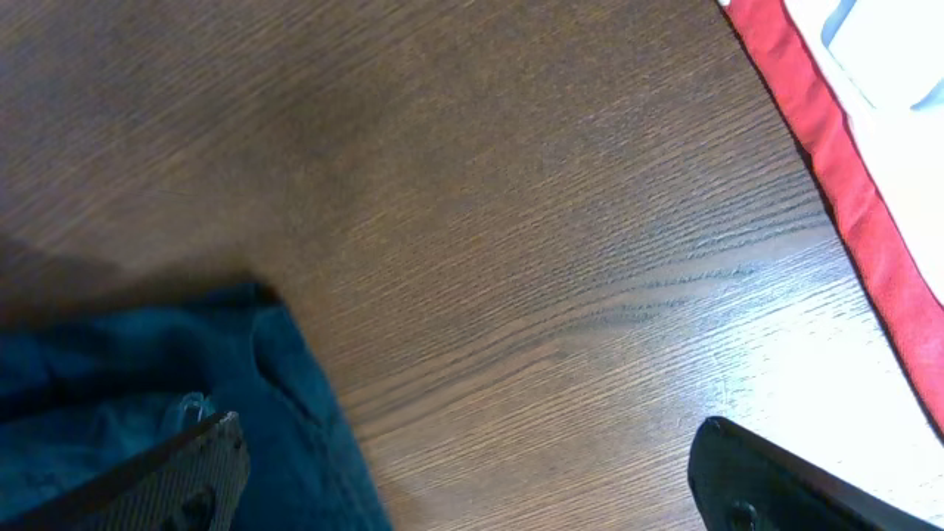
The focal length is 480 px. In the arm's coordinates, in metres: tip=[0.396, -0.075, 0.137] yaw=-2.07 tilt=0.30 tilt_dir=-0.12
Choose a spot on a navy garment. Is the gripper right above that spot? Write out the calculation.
Navy garment: pixel (217, 347)
Going straight down, the gripper lands at: (503, 289)
Offset right in the picture ≈ -0.155 m
Offset up in the picture ≈ -0.037 m
Picture right, in the arm's axes = (cos(yaw), sin(yaw)) = (cos(-2.07), sin(-2.07)) = (-0.479, -0.878)
Picture up, in the arm's axes = (-sin(yaw), cos(yaw)) = (0.878, -0.479)
Move = offset right × picture right + offset up × picture up = -0.155 × (-0.479, -0.878) + (-0.037) × (0.878, -0.479) = (0.042, 0.154) m
Target = tip + move = (0.396, -0.075) + (0.042, 0.154) = (0.438, 0.079) m
Distance to move = √(0.042² + 0.154²) = 0.160 m
Lined up (within 0.02 m)? 0.160 ≥ 0.02, so no
